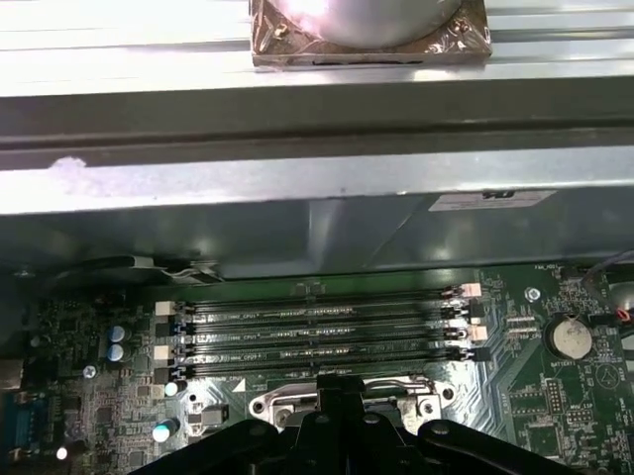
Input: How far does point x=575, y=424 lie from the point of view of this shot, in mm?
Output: Roughly 197 millimeters from the viewpoint.
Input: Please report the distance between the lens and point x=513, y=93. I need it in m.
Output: 0.063 meters, roughly.
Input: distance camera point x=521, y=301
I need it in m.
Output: Somewhere near 0.209 meters.
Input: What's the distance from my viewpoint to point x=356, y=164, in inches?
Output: Roughly 2.4 inches from the viewpoint.
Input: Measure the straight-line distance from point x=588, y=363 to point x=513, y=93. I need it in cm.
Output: Looks like 19.9 centimeters.
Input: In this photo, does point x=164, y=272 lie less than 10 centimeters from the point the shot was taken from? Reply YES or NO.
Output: NO.
